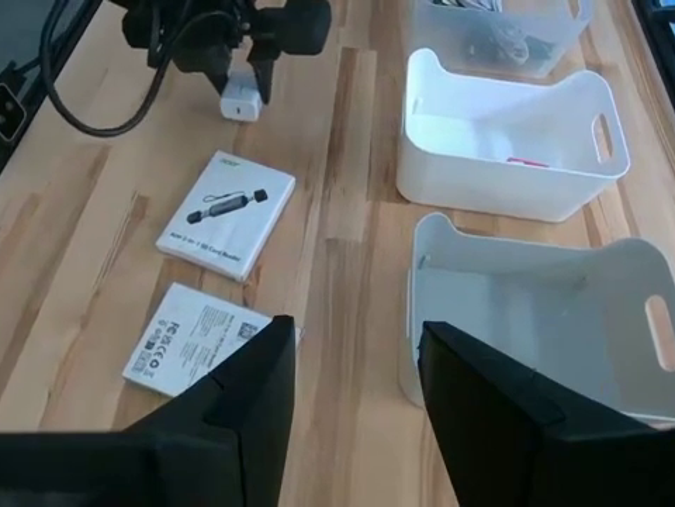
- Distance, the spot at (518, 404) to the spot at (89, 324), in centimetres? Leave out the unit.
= 37.5
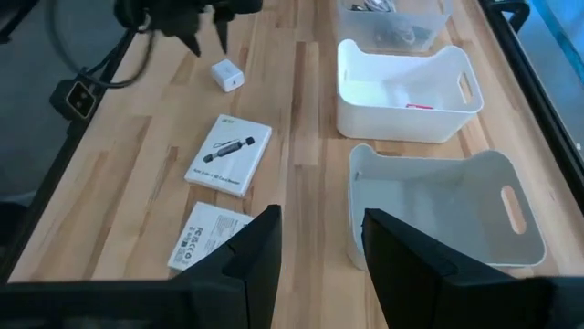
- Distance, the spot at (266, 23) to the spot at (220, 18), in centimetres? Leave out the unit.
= 30.0
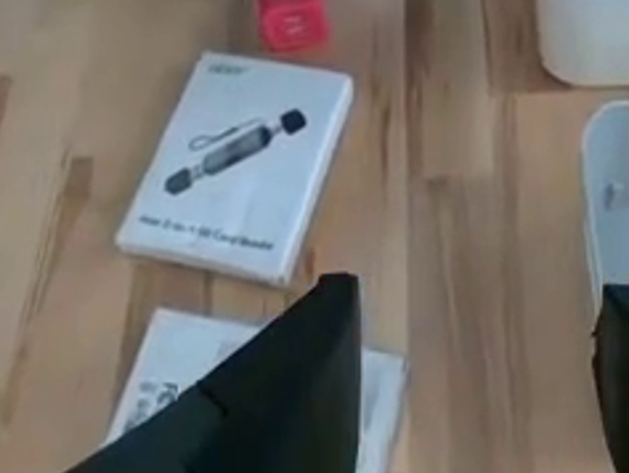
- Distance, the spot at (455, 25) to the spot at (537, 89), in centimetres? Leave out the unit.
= 6.2
